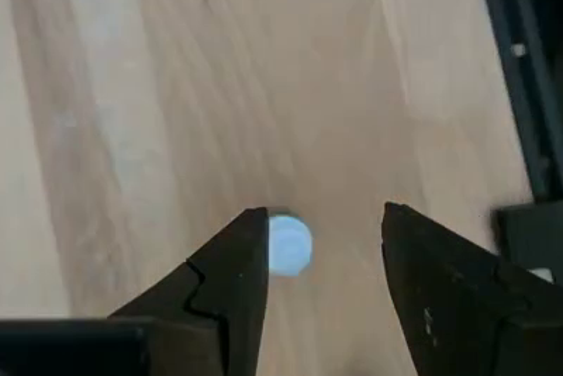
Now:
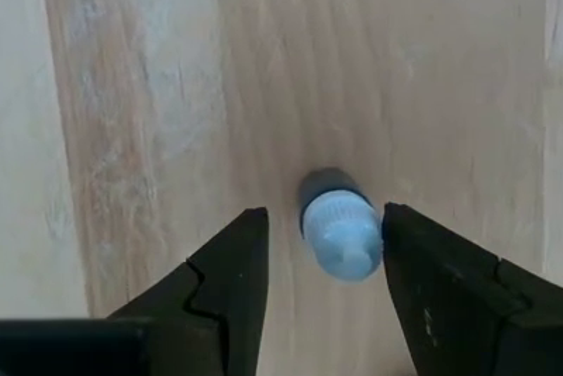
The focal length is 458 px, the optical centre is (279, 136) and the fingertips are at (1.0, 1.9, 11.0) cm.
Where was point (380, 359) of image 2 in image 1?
[326, 359]
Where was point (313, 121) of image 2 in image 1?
[243, 181]
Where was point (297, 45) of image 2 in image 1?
[223, 125]
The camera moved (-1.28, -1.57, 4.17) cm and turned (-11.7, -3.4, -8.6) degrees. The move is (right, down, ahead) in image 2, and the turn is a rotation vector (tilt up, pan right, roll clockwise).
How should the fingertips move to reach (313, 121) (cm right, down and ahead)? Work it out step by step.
Same point in image 1: (243, 181)
Lens distortion: small
Corrected for the turn = (243, 181) rotated by (11.7, 3.4, 8.6) degrees = (271, 84)
Shift in x = 271 - 313 = -42 px
Pixels from centre = 271 - 279 = -8 px
Depth = (focal length × move right - pixels from centre × move ahead) / shift = (458 × (-1.28) - (-8) × 4.17) / (-42) = (-586.24 - (-33.36)) / (-42) = -552.88 / (-42) = 13.2 cm
Right of the camera = (x - centre x) × depth / focal length = (313 - 279) × 13.2 / 458 = 1.0 cm
Down from the camera = (y - centre y) × depth / focal length = (121 - 136) × 13.2 / 458 = -0.4 cm
From the fingertips = (right, down, depth) - fingertips = (1.0, -0.4, 13.2) - (1.0, 1.9, 11.0) = (0.0, -2.3, 2.2) cm
Would the fingertips close on that exact spot? no
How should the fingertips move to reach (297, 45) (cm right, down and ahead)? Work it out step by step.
Same point in image 1: (223, 125)
Lens distortion: small
Corrected for the turn = (223, 125) rotated by (11.7, 3.4, 8.6) degrees = (259, 24)
Shift in x = 259 - 297 = -38 px
Pixels from centre = 259 - 279 = -20 px
Depth = (focal length × move right - pixels from centre × move ahead) / shift = (458 × (-1.28) - (-20) × 4.17) / (-38) = (-586.24 - (-83.4)) / (-38) = -502.84 / (-38) = 13.2 cm
Right of the camera = (x - centre x) × depth / focal length = (297 - 279) × 13.2 / 458 = 0.5 cm
Down from the camera = (y - centre y) × depth / focal length = (45 - 136) × 13.2 / 458 = -2.6 cm
From the fingertips = (right, down, depth) - fingertips = (0.5, -2.6, 13.2) - (1.0, 1.9, 11.0) = (-0.5, -4.5, 2.2) cm
Would the fingertips close on that exact spot? no
